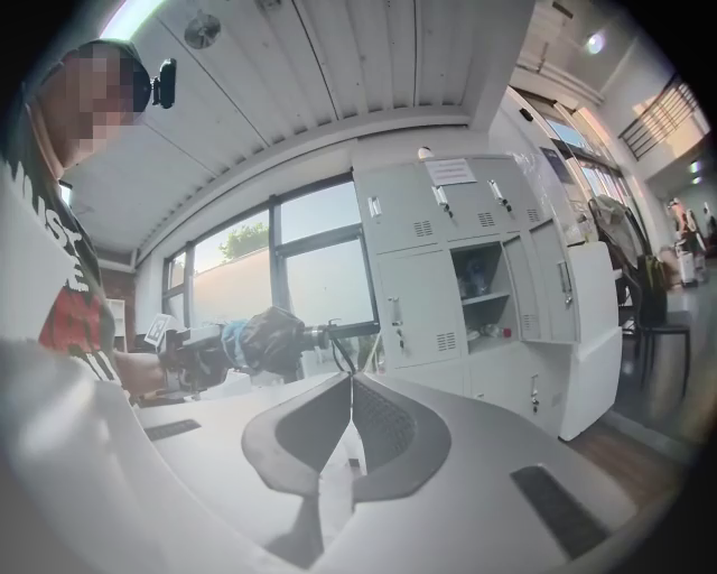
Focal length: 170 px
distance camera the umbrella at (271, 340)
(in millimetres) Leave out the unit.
223

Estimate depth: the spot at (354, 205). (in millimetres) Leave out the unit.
1499

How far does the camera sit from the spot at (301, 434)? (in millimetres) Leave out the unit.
63

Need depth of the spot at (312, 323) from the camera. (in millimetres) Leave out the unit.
1422

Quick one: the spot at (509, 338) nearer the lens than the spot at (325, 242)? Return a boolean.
True

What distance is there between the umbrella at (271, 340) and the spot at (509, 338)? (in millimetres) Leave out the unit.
883

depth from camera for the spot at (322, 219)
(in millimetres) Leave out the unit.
1543

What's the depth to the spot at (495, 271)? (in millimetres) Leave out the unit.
664

